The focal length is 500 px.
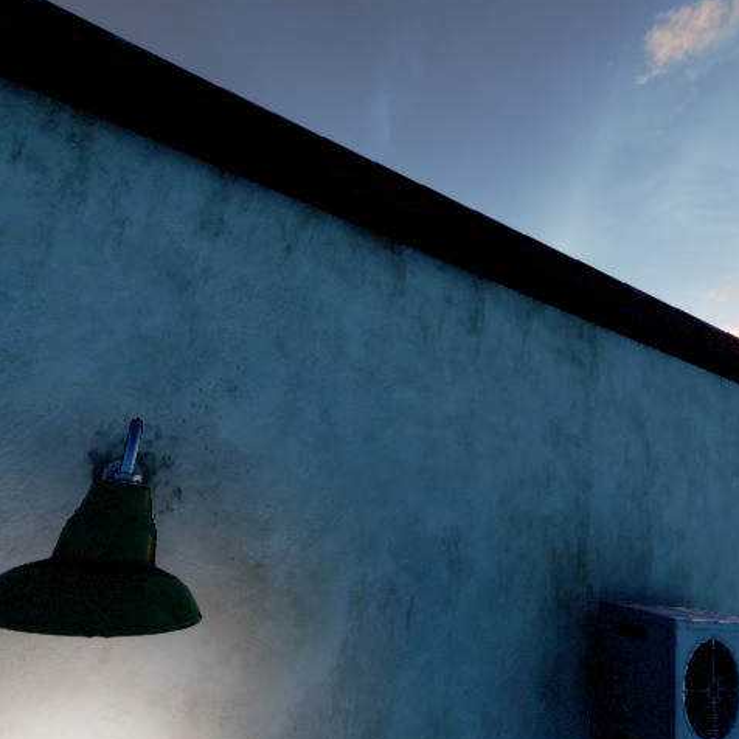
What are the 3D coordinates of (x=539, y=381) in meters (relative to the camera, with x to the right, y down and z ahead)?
(0.86, 0.07, 2.52)

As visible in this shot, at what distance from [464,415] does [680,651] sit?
4.39 ft

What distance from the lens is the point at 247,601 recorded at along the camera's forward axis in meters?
1.67

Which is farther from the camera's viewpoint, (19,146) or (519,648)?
(519,648)

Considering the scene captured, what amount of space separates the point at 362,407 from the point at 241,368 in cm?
51

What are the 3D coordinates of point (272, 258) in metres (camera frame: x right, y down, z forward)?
(-0.38, -0.43, 1.99)

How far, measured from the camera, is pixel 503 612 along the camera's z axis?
213cm

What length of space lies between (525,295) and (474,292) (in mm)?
333

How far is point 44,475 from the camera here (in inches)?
58.7

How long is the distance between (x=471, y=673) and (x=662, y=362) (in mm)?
2134

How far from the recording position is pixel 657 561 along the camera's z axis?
8.70 feet

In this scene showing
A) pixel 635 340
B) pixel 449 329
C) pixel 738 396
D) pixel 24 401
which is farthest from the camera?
pixel 738 396

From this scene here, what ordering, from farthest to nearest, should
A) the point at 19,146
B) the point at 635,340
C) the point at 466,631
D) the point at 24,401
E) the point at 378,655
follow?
the point at 635,340, the point at 466,631, the point at 378,655, the point at 19,146, the point at 24,401

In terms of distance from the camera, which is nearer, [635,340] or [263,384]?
[263,384]

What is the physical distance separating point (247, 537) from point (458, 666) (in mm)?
1066

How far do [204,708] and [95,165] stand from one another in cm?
186

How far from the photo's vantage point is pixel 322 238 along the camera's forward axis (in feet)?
6.93

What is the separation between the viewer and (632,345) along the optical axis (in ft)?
9.55

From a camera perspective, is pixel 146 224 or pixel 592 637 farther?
pixel 592 637

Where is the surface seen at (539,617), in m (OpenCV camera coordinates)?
(0.79, 1.16, 2.22)

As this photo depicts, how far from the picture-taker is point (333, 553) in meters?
1.84

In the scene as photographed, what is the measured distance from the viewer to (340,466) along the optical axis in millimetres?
1932

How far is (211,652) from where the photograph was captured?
1.58 meters
